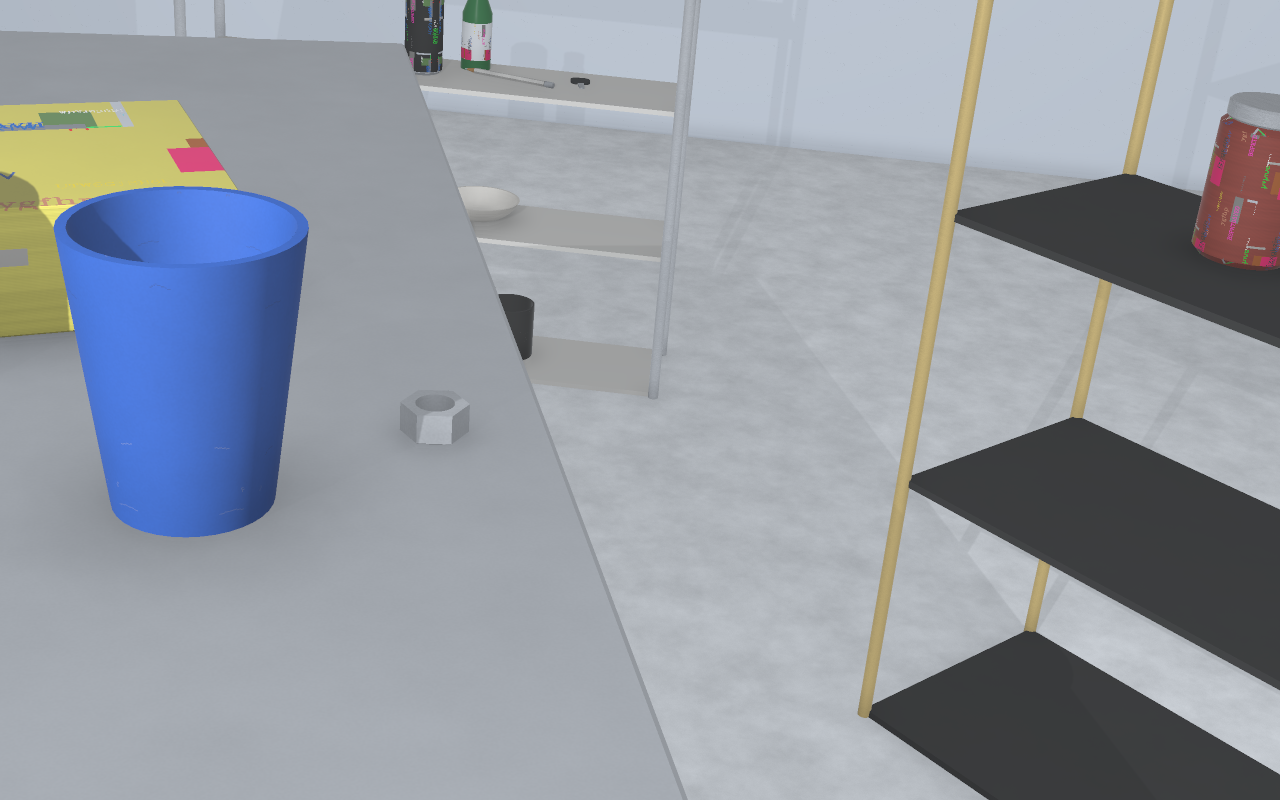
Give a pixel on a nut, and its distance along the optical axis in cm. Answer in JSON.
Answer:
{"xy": [434, 417], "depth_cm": 51.2}

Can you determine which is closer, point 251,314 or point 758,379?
point 251,314

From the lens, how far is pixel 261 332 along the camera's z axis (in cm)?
43.1

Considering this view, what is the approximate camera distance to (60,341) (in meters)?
0.56

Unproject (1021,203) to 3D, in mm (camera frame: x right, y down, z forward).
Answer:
(356, -183, 1512)

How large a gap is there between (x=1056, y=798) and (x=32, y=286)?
50.35 inches

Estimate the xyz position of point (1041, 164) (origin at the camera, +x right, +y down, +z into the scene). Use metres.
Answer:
(0.897, -0.526, 3.620)

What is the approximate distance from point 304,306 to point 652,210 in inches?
101.66

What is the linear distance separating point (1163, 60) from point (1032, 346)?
114.8 centimetres

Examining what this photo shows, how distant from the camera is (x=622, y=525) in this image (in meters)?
2.02

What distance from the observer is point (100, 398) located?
1.431ft

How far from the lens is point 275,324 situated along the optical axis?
43.5 centimetres

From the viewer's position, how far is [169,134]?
0.63 meters

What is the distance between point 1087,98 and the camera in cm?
355.0

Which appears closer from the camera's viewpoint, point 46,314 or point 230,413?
point 230,413

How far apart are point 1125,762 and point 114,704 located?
144.4cm

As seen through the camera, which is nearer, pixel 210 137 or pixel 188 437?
pixel 188 437

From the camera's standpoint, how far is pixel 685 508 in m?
2.08
